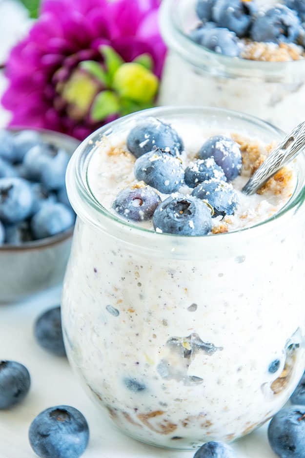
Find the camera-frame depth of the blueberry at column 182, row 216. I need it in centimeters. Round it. 29 centimeters
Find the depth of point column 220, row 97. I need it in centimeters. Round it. 40 centimeters
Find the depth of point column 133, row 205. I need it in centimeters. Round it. 30 centimeters
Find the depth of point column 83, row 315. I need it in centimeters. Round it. 32 centimeters
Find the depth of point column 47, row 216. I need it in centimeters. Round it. 41 centimeters
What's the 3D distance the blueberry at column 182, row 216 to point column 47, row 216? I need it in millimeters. 130 millimeters
